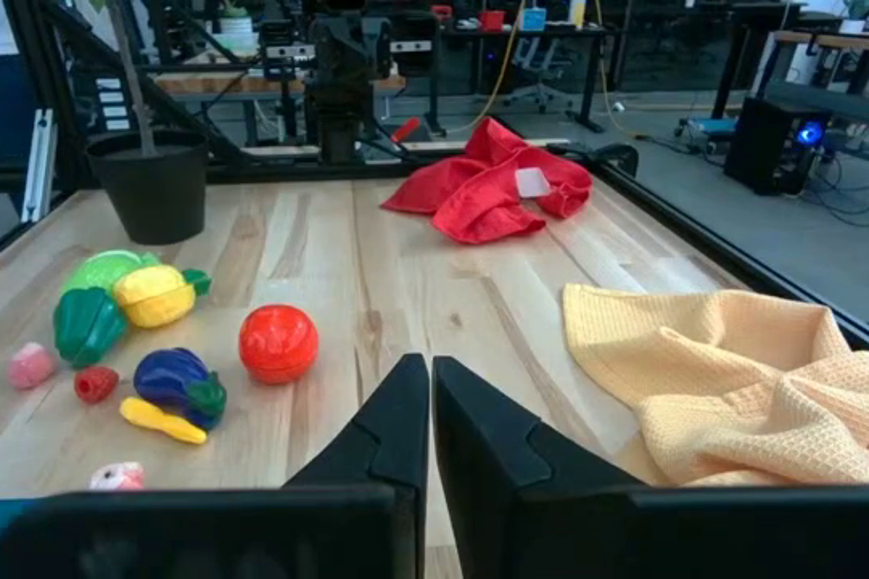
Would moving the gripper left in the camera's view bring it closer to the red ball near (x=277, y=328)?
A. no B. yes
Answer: B
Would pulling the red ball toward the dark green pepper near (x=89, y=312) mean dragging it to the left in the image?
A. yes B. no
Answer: A
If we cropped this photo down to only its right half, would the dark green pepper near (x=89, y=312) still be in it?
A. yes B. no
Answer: B
